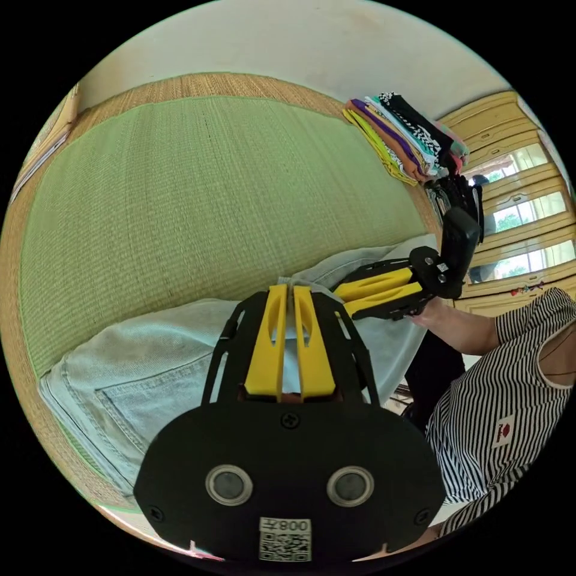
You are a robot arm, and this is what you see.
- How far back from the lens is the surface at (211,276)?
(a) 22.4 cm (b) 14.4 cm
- (a)
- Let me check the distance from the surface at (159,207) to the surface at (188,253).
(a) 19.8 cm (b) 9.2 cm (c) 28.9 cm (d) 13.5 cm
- (b)
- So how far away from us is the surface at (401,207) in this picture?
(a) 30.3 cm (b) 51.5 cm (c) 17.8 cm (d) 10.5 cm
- (b)
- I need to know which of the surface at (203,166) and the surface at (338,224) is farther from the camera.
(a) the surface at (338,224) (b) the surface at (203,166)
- (a)
